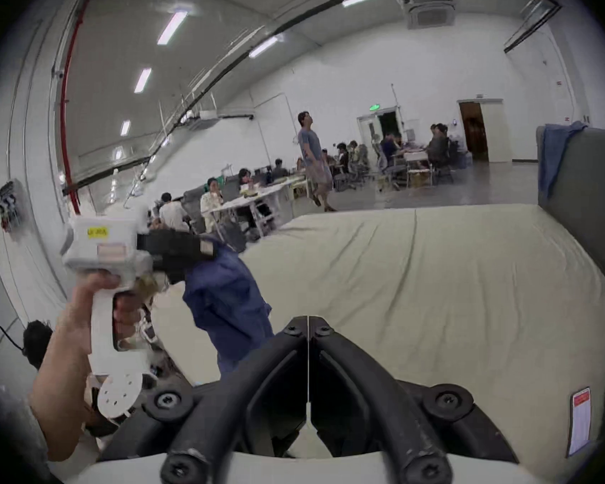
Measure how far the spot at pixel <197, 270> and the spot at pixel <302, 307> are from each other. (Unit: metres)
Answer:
About 0.49 metres
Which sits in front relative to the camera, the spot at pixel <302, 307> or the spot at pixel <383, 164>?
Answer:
The spot at pixel <302, 307>
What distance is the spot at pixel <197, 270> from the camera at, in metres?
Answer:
About 0.27 metres
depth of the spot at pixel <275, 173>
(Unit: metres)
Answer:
About 5.60 metres
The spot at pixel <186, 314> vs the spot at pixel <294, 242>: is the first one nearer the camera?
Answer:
Yes
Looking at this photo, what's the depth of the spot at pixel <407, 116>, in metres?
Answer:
About 5.19 metres
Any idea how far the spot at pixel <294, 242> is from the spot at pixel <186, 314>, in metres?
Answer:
About 0.75 metres
